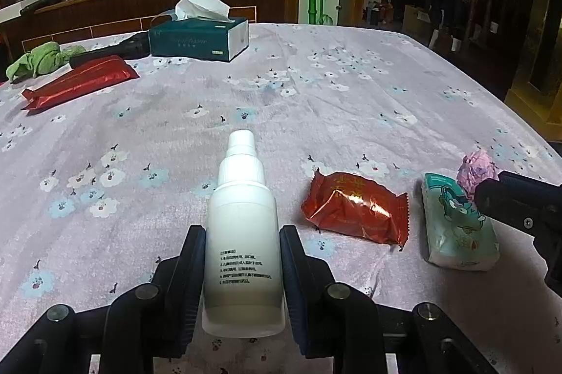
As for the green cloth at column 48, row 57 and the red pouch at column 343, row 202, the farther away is the green cloth.
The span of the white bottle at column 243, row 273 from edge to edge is 3 centimeters.
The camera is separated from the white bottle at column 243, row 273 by 10 centimeters.
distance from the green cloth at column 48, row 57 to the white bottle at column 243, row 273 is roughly 54 centimeters
